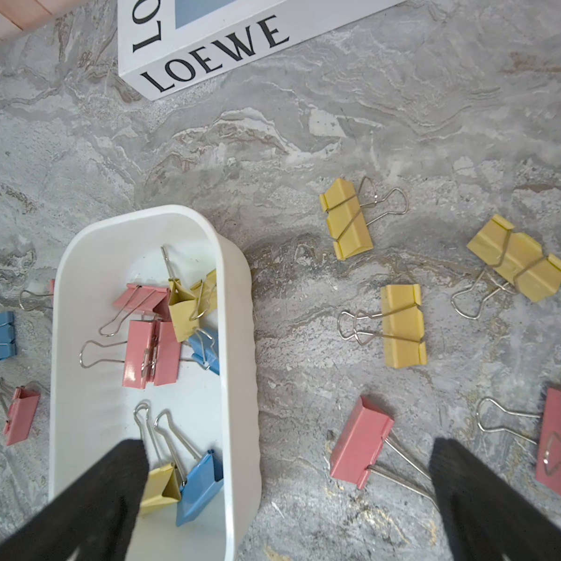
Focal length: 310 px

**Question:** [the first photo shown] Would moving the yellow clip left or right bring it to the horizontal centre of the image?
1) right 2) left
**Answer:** 2) left

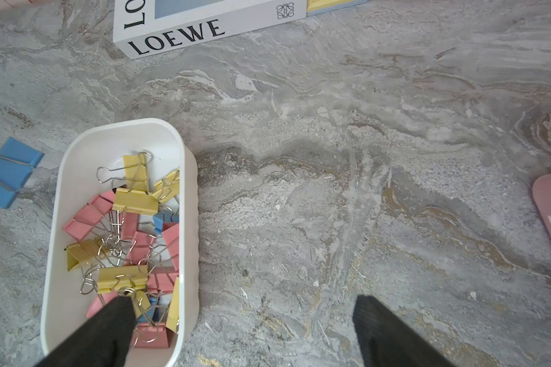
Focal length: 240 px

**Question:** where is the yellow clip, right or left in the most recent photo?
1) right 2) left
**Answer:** 2) left

